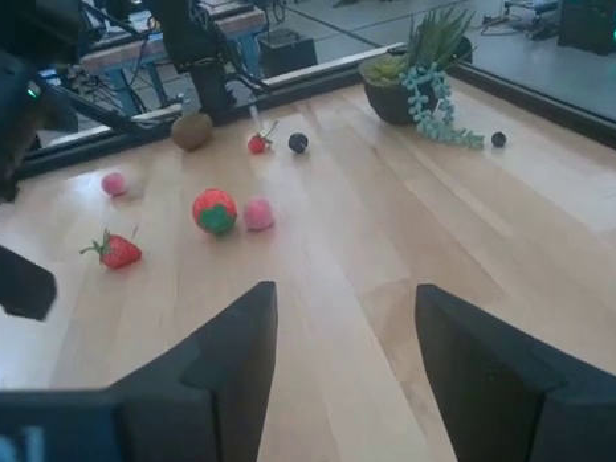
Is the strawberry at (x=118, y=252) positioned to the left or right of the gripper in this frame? left
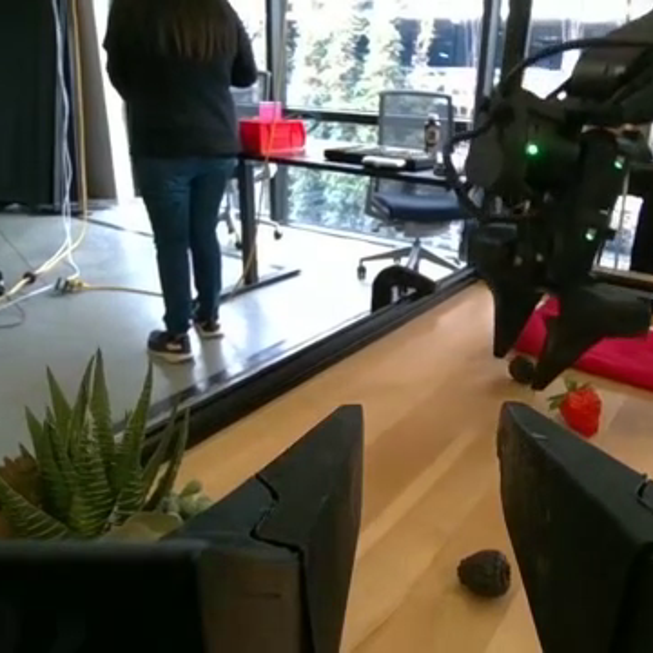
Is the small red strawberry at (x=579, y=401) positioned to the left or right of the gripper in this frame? right
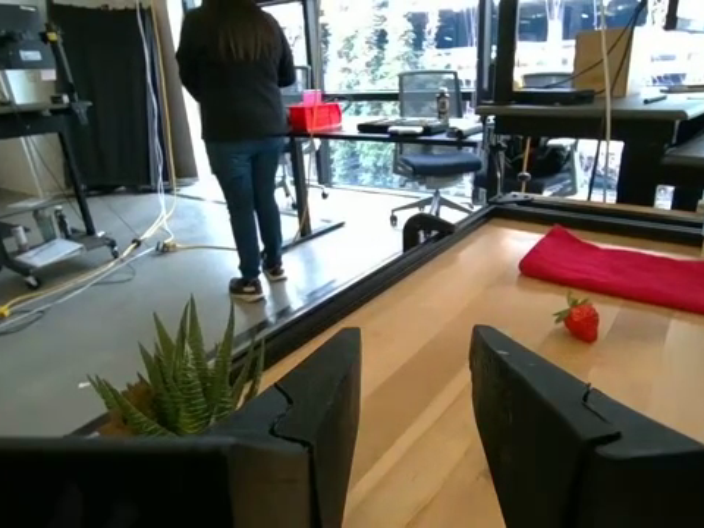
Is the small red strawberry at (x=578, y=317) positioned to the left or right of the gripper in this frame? right
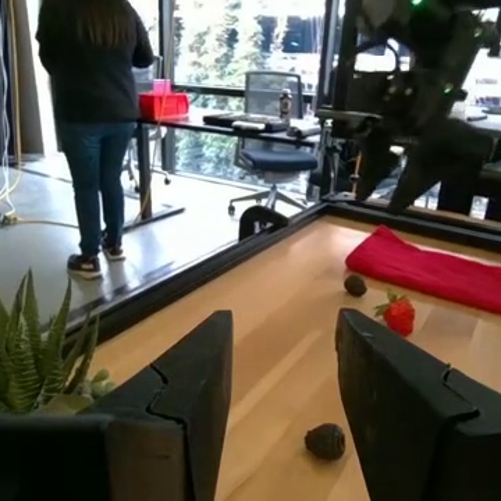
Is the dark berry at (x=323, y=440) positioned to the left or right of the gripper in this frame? right
